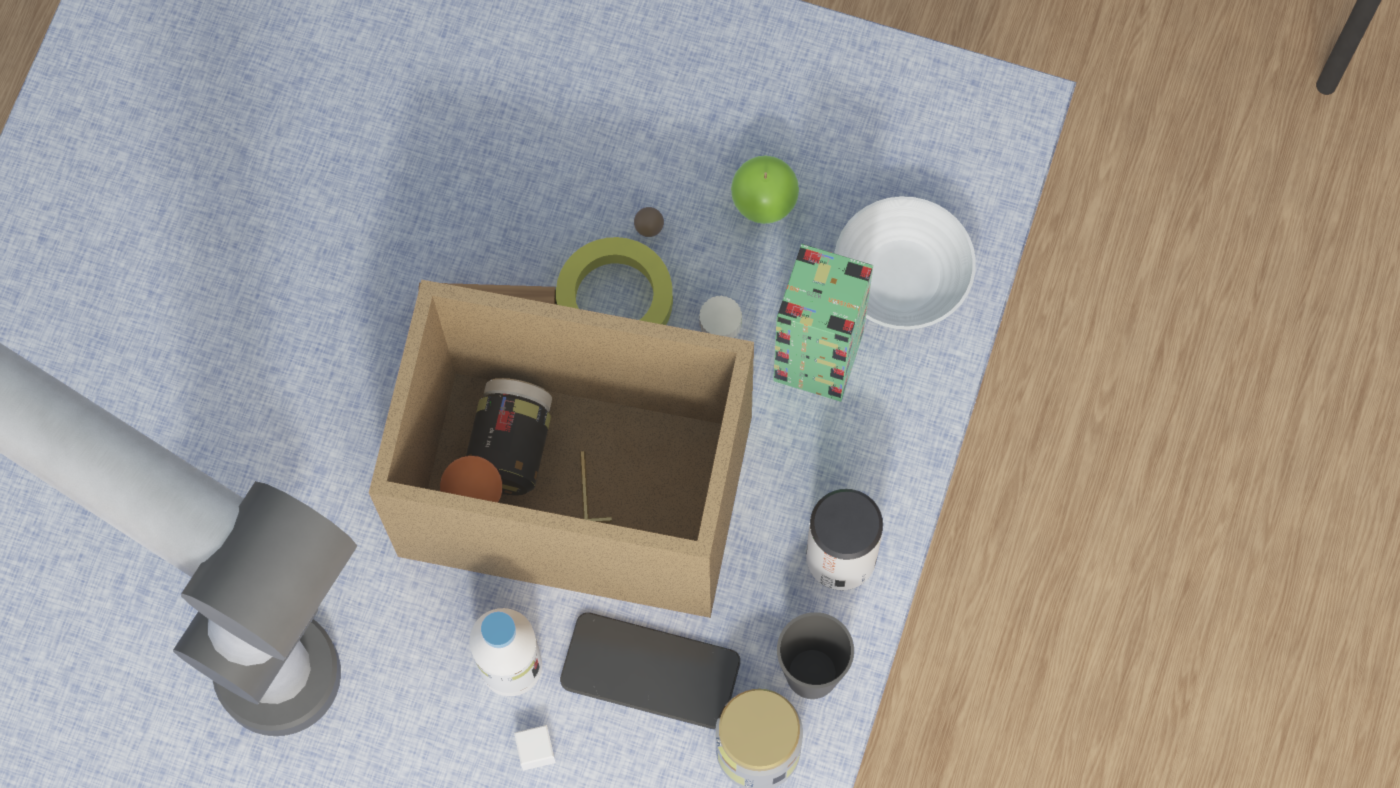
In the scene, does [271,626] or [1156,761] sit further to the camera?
[1156,761]

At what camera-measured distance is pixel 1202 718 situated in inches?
134.57

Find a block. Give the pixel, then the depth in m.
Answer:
(534, 747), 2.451 m

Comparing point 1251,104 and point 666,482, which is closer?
point 666,482

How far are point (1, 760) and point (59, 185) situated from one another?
57.0cm

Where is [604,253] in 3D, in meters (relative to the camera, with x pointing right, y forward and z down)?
(-0.092, 2.606, -0.136)

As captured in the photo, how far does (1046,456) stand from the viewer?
138.86 inches

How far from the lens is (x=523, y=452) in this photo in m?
2.501

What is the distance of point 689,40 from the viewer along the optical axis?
2.702 m

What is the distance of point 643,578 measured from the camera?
2.424m

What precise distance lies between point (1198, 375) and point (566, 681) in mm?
1354

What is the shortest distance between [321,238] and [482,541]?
15.85 inches

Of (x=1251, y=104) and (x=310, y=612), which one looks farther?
(x=1251, y=104)

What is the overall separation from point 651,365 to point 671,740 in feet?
1.137

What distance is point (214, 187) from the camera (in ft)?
8.717

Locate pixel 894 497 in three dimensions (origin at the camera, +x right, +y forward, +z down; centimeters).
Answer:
(18.4, 255.3, 9.8)

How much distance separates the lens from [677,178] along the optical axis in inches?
104.55

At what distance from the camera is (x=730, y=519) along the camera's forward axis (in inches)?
99.96
